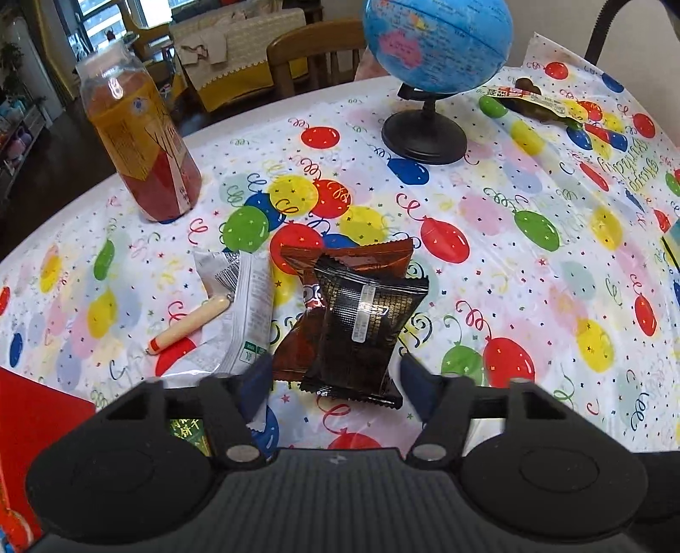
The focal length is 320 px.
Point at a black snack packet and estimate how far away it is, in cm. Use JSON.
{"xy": [365, 332], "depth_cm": 14.4}
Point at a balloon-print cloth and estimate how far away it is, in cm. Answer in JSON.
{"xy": [531, 297], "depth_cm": 22.1}
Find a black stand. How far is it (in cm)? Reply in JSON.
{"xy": [425, 138], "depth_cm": 30.3}
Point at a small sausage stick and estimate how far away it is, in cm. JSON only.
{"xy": [191, 326], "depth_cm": 21.8}
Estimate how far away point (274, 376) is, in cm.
20.1
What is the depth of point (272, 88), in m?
1.564
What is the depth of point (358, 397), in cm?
15.5
